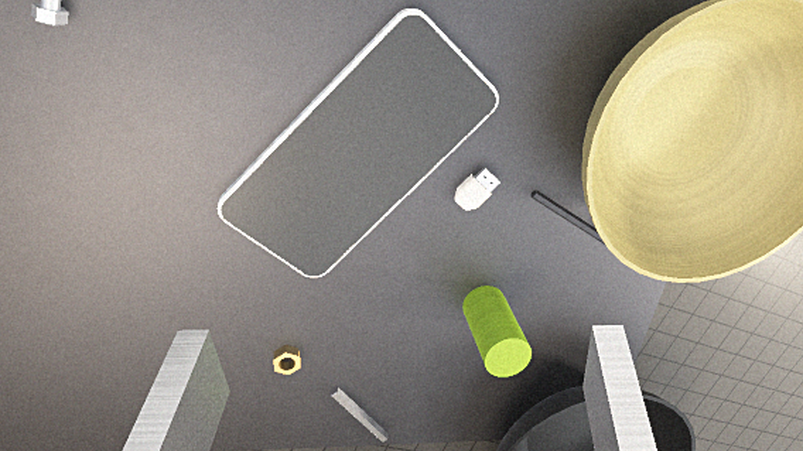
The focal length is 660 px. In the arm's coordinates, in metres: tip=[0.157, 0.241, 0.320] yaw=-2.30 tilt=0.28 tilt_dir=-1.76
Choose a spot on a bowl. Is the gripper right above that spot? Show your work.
Bowl: at (724, 135)
Going straight down, the gripper lands at: (323, 34)
Gap right in the image ≈ 0.247 m
Gap up in the image ≈ -0.080 m
Image right, in the arm's axes = (cos(yaw), sin(yaw)) = (cos(-2.30), sin(-2.30)) = (-0.666, -0.746)
Image up, in the arm's axes = (-sin(yaw), cos(yaw)) = (0.746, -0.666)
Move = gap right · image right + gap up · image up = 0.247 · (-0.666, -0.746) + (-0.080) · (0.746, -0.666) = (-0.224, -0.131) m
New position = tip + move = (0.157, 0.241) + (-0.224, -0.131) = (-0.067, 0.110) m
Distance to move = √((-0.224)² + (-0.131)²) = 0.259 m
Lined up (within 0.02 m)? 0.259 ≥ 0.02, so no
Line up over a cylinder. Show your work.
Cylinder: at (496, 331)
Going straight down, the gripper lands at: (323, 34)
Gap right in the image ≈ 0.082 m
Gap up in the image ≈ -0.174 m
Image right, in the arm's axes = (cos(yaw), sin(yaw)) = (cos(-2.30), sin(-2.30)) = (-0.666, -0.746)
Image up, in the arm's axes = (-sin(yaw), cos(yaw)) = (0.746, -0.666)
Move = gap right · image right + gap up · image up = 0.082 · (-0.666, -0.746) + (-0.174) · (0.746, -0.666) = (-0.184, 0.055) m
New position = tip + move = (0.157, 0.241) + (-0.184, 0.055) = (-0.027, 0.296) m
Distance to move = √((-0.184)² + 0.055²) = 0.192 m
Lined up to begin with (within 0.02 m)? 0.192 ≥ 0.02, so no
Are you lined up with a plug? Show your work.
Plug: at (475, 190)
Going straight down, the gripper lands at: (323, 34)
Gap right in the image ≈ 0.079 m
Gap up in the image ≈ -0.096 m
Image right, in the arm's axes = (cos(yaw), sin(yaw)) = (cos(-2.30), sin(-2.30)) = (-0.666, -0.746)
Image up, in the arm's axes = (-sin(yaw), cos(yaw)) = (0.746, -0.666)
Move = gap right · image right + gap up · image up = 0.079 · (-0.666, -0.746) + (-0.096) · (0.746, -0.666) = (-0.124, 0.005) m
New position = tip + move = (0.157, 0.241) + (-0.124, 0.005) = (0.033, 0.246) m
Distance to move = √((-0.124)² + 0.005²) = 0.124 m
Lined up (within 0.02 m)? 0.124 ≥ 0.02, so no
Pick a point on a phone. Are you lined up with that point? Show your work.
Phone: at (359, 146)
Going straight down, the gripper lands at: (323, 34)
Gap right in the image ≈ 0.012 m
Gap up in the image ≈ -0.060 m
Image right, in the arm's axes = (cos(yaw), sin(yaw)) = (cos(-2.30), sin(-2.30)) = (-0.666, -0.746)
Image up, in the arm's axes = (-sin(yaw), cos(yaw)) = (0.746, -0.666)
Move = gap right · image right + gap up · image up = 0.012 · (-0.666, -0.746) + (-0.060) · (0.746, -0.666) = (-0.053, 0.031) m
New position = tip + move = (0.157, 0.241) + (-0.053, 0.031) = (0.104, 0.272) m
Distance to move = √((-0.053)² + 0.031²) = 0.061 m
Lined up (within 0.02 m)? 0.061 ≥ 0.02, so no
